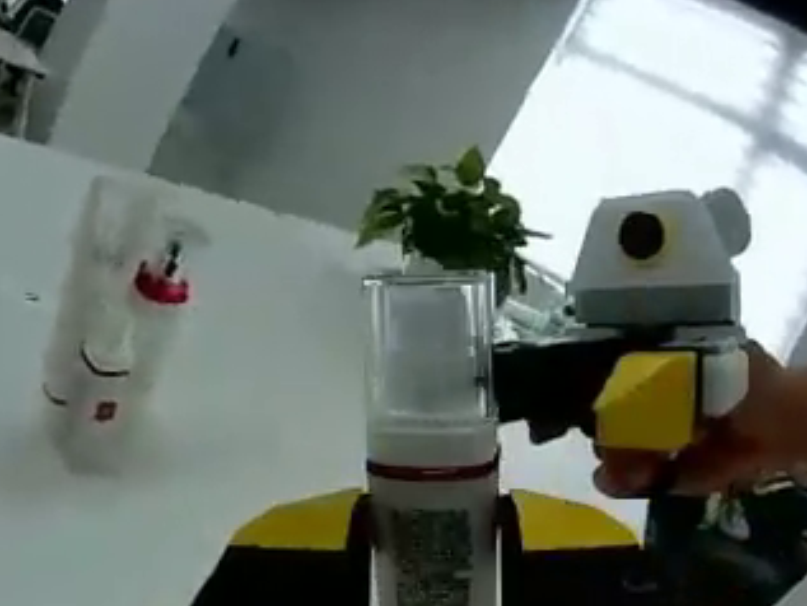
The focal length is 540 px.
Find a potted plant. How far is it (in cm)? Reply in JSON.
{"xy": [454, 220], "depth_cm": 108.2}
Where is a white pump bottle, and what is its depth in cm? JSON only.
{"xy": [428, 482], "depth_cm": 9.8}
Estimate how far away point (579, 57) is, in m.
2.561
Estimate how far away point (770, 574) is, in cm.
113.7
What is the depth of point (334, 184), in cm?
291.3
